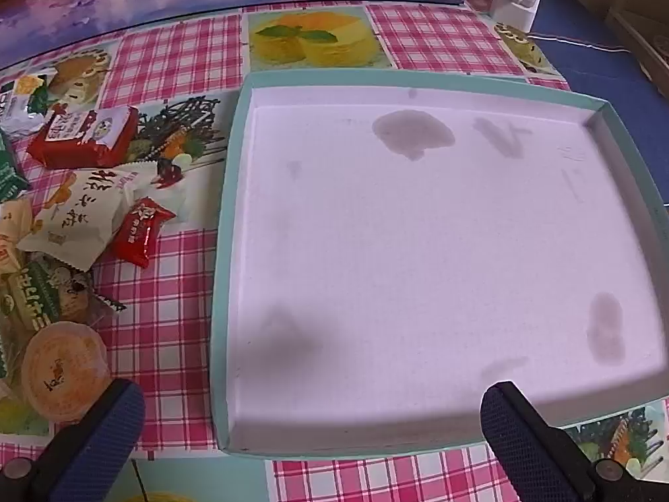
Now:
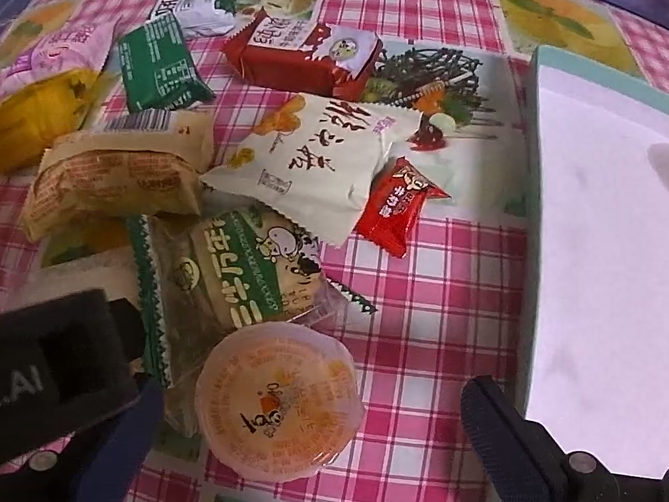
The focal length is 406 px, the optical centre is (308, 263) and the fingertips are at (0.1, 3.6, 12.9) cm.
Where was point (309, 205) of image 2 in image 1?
[75, 248]
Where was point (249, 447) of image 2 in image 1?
[50, 400]
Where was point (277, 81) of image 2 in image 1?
[68, 163]
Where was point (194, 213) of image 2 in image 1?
[19, 269]
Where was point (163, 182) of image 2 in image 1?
out of view
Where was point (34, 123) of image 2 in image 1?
out of view
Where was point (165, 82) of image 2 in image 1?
out of view
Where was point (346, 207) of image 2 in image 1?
[95, 244]
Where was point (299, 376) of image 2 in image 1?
[69, 352]
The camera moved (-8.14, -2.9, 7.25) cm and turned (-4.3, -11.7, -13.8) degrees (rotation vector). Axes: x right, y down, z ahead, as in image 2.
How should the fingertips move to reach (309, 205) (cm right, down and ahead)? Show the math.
In image 1: (75, 248)
Lens distortion: too large to triangulate
Estimated depth: about 15.3 cm
Right of the camera = (x - centre x) * depth / focal length = (309 - 308) * 15.3 / 406 = 0.0 cm
Down from the camera = (y - centre y) * depth / focal length = (205 - 263) * 15.3 / 406 = -2.2 cm
From the fingertips = (right, down, depth) - fingertips = (0.0, -2.2, 15.3) - (0.1, 3.6, 12.9) = (-0.1, -5.8, 2.4) cm
Between the fingers? no
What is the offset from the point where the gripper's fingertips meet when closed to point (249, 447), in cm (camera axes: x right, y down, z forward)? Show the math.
In image 1: (50, 400)
Lens distortion: large, but it mostly cancels out here
Without the rotation = (50, 400) rotated by (4.3, 11.7, 13.8) degrees = (139, 307)
Parallax in y = 307 - 447 = -140 px
Pixels from centre = 307 - 263 = 44 px
Depth = (focal length * move down - pixels from centre * move ahead) / parallax = (406 * (-2.9) - 44 * 7.25) / (-140) = (-1177.4 - 319) / (-140) = -1496.4 / (-140) = 10.7 cm
Right of the camera: about -1.7 cm
Down from the camera: about 5.3 cm
From the fingertips = (right, down, depth) - fingertips = (-1.7, 5.3, 10.7) - (0.1, 3.6, 12.9) = (-1.8, 1.7, -2.2) cm
Between the fingers? maybe
